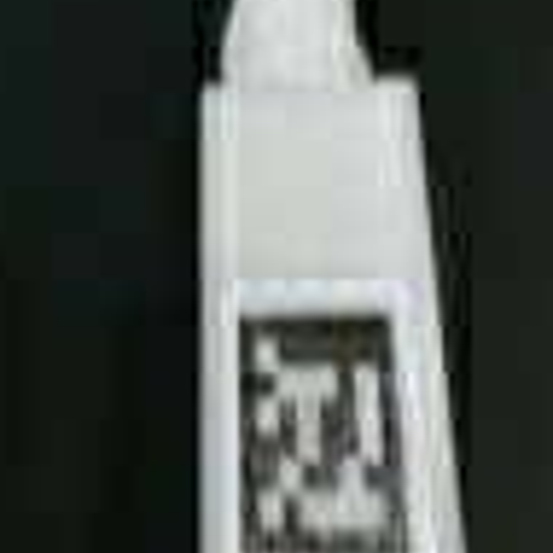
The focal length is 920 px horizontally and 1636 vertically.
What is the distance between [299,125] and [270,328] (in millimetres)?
20

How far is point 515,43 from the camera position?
178mm

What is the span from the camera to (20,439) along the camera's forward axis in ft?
0.475

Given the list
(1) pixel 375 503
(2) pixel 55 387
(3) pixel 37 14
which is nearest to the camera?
(1) pixel 375 503

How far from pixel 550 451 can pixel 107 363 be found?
0.070 meters

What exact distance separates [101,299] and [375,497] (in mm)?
62

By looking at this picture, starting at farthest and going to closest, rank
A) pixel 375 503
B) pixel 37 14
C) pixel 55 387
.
pixel 37 14
pixel 55 387
pixel 375 503

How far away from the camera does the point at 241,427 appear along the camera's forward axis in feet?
0.369

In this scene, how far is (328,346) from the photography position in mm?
117

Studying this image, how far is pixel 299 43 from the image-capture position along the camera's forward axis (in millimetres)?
143

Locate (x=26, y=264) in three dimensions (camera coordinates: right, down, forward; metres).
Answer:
(-0.044, -0.001, 0.156)

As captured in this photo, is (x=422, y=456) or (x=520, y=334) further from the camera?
(x=520, y=334)

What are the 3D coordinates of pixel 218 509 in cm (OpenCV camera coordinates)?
(-0.7, 1.6, 10.9)

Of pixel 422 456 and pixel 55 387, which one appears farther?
pixel 55 387

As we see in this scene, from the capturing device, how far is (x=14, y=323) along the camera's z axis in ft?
0.499

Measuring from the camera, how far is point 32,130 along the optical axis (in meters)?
0.167

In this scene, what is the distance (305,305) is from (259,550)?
0.021 m

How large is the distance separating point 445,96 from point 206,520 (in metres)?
0.083

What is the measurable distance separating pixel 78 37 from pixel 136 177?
0.077 ft

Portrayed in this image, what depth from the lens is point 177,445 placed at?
146mm

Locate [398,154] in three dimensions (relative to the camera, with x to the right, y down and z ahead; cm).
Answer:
(1.6, -0.9, 12.9)

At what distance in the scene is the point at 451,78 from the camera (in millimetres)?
175

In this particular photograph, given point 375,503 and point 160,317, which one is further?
point 160,317
